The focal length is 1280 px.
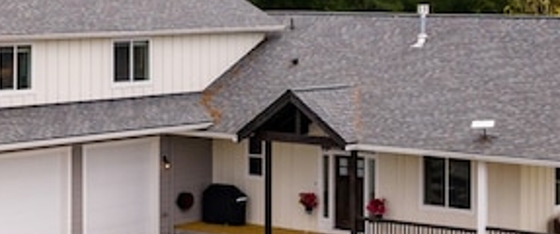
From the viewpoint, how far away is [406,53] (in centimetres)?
2703

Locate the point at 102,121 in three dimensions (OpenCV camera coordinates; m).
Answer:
(-3.44, 0.09, 24.66)

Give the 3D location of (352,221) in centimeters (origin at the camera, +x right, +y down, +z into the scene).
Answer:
(137, 198, 2434)

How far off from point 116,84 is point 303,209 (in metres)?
4.60

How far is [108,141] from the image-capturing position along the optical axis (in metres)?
25.4

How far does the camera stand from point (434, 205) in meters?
24.3

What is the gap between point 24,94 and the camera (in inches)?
944

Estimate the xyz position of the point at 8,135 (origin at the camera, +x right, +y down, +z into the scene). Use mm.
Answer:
(-4801, 329, 22508)

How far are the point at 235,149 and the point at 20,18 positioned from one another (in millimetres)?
5606

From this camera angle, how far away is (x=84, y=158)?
81.9ft

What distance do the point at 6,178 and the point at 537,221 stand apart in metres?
9.82

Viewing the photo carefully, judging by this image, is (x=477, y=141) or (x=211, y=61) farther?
(x=211, y=61)

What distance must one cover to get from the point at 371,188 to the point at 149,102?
499cm

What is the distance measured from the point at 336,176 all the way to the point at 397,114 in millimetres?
1961

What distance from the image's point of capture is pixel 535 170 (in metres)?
23.5

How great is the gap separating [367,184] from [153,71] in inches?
205

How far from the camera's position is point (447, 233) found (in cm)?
2393

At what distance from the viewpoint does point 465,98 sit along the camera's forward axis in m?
24.6

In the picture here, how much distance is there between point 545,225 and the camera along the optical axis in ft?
78.4

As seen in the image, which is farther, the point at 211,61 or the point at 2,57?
the point at 211,61

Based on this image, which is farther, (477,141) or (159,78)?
(159,78)
